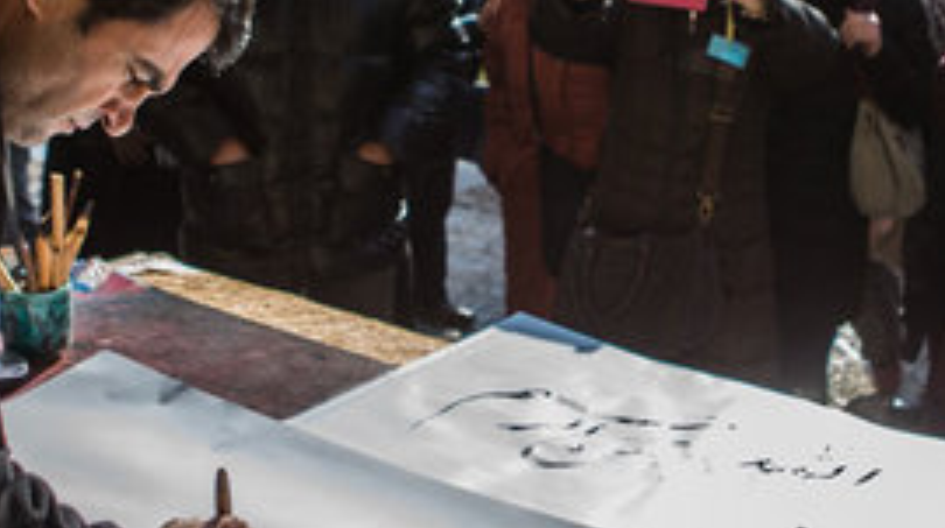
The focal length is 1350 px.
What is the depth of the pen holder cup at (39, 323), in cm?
196.0
